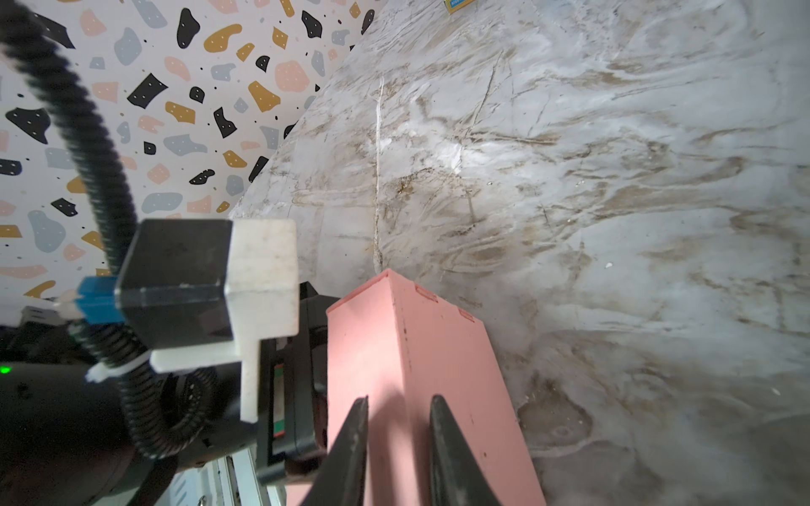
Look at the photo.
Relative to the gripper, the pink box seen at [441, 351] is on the right.
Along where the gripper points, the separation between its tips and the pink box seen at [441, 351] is 3 centimeters.
